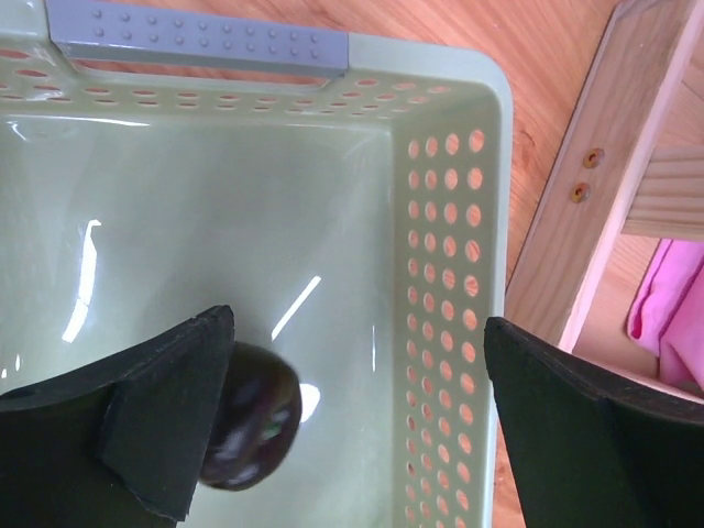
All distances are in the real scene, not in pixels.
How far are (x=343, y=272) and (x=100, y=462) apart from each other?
16.5 cm

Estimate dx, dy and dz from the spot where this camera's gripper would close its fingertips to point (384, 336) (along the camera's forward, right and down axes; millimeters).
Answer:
(98, 15, 21)

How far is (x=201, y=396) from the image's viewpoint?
12.2cm

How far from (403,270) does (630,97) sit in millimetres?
162

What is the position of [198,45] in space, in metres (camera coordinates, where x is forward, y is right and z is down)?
(0.118, -0.044, -0.061)

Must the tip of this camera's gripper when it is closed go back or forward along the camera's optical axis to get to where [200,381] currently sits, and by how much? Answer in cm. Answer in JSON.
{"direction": "back", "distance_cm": 2.9}

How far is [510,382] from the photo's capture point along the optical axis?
121 mm

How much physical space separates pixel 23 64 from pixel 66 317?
10.7cm

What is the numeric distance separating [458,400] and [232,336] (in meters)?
0.107

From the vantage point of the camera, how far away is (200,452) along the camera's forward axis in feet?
0.401

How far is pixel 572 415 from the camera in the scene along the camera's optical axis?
0.282 ft

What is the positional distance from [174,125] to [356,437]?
193 mm

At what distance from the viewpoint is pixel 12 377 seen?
7.23 inches

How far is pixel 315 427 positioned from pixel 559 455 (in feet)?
0.566

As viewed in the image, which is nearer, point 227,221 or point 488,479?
point 488,479

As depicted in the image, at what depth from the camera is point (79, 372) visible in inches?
3.47

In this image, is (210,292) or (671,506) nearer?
(671,506)

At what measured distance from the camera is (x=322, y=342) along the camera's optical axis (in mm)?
235

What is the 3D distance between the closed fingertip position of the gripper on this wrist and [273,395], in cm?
5.6

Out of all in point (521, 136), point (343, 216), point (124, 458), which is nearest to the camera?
point (124, 458)

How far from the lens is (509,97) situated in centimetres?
15.7

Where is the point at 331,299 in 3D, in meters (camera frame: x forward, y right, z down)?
(0.232, -0.015, 0.017)

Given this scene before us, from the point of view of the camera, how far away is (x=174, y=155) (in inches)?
7.57

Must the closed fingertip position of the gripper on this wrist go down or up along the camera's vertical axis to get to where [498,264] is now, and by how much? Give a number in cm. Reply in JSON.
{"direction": "up", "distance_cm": 2.0}

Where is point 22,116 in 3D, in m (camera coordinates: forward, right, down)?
(0.169, -0.134, -0.061)

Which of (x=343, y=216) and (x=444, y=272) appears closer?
(x=444, y=272)

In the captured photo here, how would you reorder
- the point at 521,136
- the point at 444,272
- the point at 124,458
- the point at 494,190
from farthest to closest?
the point at 521,136 > the point at 444,272 > the point at 494,190 > the point at 124,458
